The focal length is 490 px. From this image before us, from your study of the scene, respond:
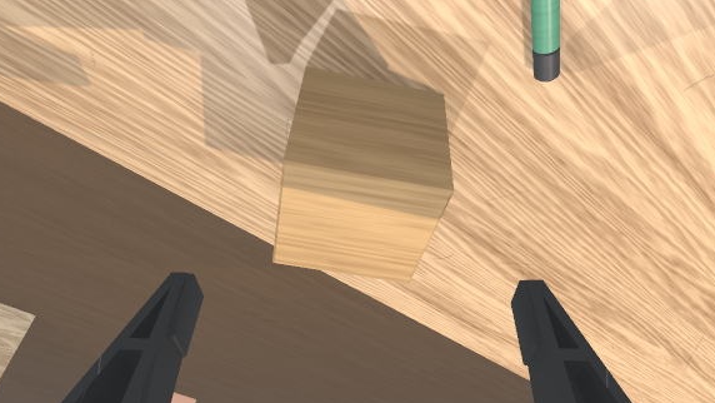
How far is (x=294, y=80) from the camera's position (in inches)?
6.58

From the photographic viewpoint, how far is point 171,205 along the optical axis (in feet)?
3.957

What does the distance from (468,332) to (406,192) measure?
179 millimetres

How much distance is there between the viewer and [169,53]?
162 millimetres

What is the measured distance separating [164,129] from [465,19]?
0.383ft

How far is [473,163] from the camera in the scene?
0.190 meters

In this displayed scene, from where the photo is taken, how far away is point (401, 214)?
0.467ft

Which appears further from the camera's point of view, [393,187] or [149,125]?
[149,125]

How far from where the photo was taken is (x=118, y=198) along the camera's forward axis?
1197 millimetres

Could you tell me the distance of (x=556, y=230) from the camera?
0.216 m

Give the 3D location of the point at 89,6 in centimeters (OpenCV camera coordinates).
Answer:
(-8.3, -6.0, 15.2)

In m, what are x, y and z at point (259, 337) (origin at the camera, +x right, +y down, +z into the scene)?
(-0.339, 0.470, 1.691)

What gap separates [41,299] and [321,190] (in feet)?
5.885

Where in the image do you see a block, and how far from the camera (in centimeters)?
(363, 177), 13.3 centimeters

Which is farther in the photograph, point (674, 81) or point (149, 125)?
point (149, 125)

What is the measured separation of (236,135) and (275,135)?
0.049ft

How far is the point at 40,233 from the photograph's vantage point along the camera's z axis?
1.322m

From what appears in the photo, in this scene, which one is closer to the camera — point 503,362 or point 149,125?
point 149,125
